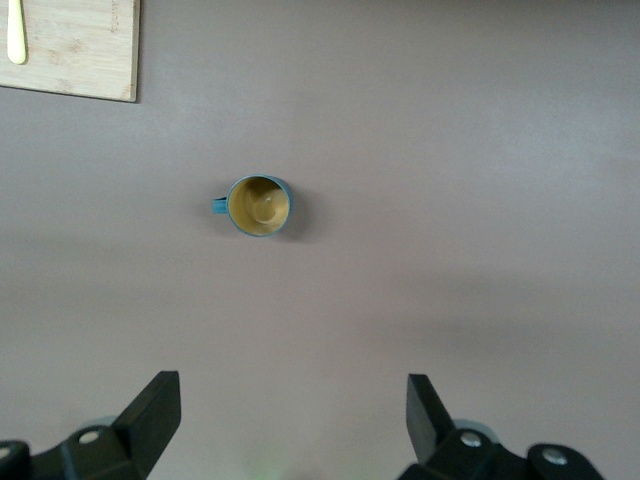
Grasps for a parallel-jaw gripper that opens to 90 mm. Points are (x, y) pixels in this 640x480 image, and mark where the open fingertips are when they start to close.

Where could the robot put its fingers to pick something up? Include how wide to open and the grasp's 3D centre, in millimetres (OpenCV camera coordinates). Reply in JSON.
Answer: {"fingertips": [[219, 217], [252, 209]], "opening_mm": 47, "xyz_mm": [-118, -38, 529]}

